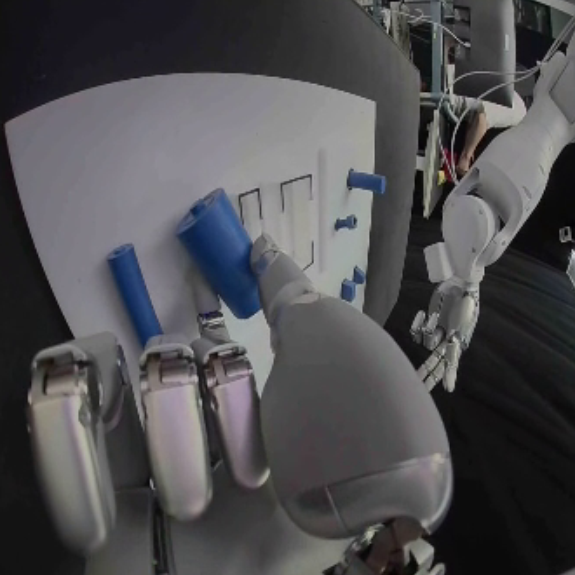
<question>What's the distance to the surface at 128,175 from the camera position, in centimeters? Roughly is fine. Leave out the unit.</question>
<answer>10</answer>
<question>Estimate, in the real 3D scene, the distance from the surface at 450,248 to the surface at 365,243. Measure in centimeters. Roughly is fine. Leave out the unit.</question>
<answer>14</answer>
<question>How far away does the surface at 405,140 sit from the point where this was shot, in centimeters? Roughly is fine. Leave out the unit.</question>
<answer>47</answer>
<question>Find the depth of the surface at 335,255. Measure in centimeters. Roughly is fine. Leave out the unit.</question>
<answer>29</answer>
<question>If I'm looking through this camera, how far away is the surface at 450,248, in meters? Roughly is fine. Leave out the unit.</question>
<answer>0.31</answer>
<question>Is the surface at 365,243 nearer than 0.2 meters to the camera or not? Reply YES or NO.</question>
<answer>NO</answer>
